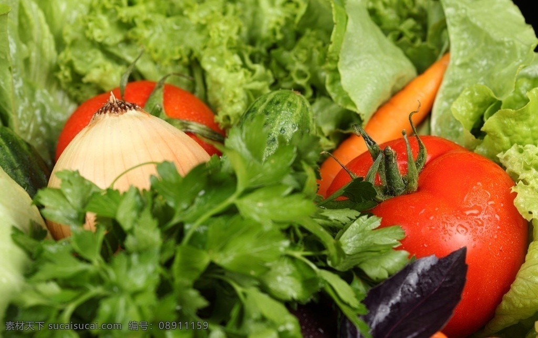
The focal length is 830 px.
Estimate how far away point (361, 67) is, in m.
0.447
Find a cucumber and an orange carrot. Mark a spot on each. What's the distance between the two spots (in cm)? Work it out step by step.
Cucumber: pixel (281, 116), depth ~ 37.8 cm
Orange carrot: pixel (388, 119), depth ~ 45.8 cm
Difference across the image ~ 6.0 cm
Depth difference = 45.8 - 37.8 = 8.0 cm
Straight-line distance = sqrt(difference across the image**2 + depth difference**2) = sqrt(6.0**2 + 8.0**2) = 10.0 cm
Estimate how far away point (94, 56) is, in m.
0.467
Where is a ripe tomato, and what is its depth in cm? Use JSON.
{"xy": [139, 96], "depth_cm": 42.7}
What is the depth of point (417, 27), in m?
0.507
